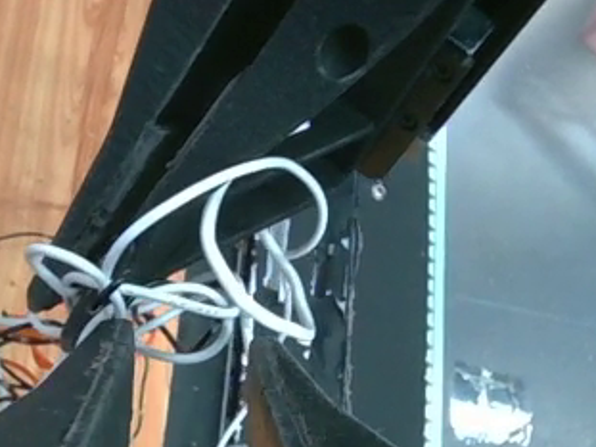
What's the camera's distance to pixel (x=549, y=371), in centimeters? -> 54.5cm.
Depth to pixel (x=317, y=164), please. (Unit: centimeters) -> 18.8cm.
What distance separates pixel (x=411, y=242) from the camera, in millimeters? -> 523mm.
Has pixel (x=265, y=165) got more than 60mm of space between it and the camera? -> Yes.
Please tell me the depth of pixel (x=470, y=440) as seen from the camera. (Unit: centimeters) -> 49.9cm.
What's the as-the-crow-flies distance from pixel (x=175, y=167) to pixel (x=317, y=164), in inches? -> 1.8in.
